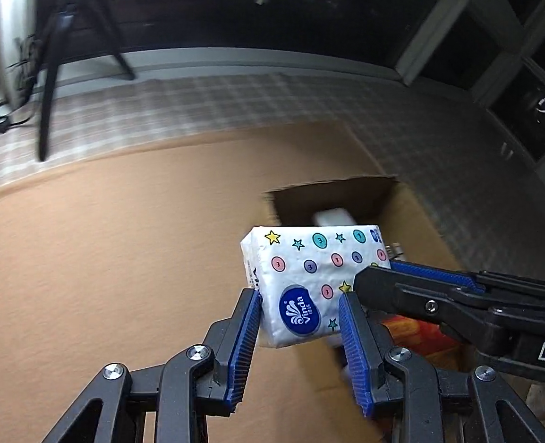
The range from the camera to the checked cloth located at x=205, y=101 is 39.0 centimetres.
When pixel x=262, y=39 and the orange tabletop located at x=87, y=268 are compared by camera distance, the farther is pixel x=262, y=39.
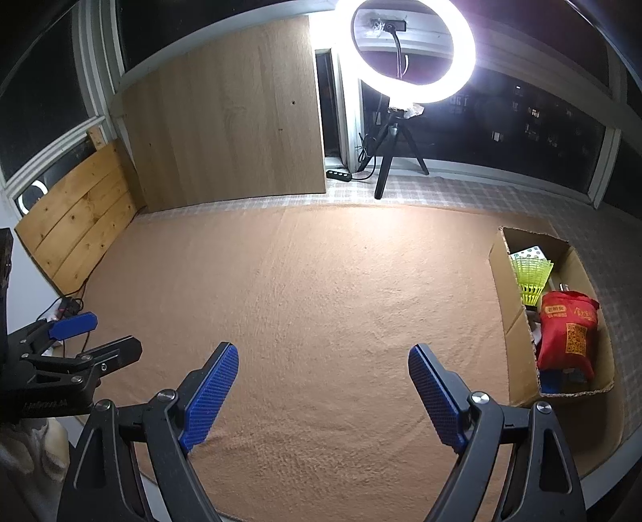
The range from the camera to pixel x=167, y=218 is 59.9 centimetres.
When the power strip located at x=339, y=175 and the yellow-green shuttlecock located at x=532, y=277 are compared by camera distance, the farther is the power strip.
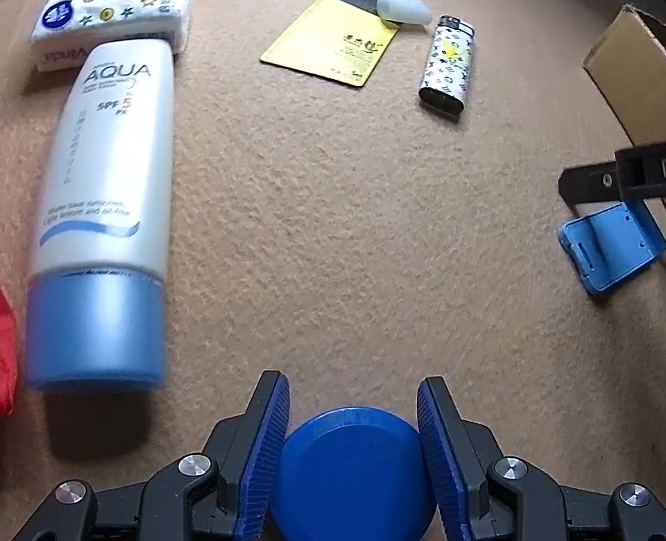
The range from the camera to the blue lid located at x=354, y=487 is 11.1 centimetres.
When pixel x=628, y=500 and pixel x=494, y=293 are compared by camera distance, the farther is pixel x=494, y=293.
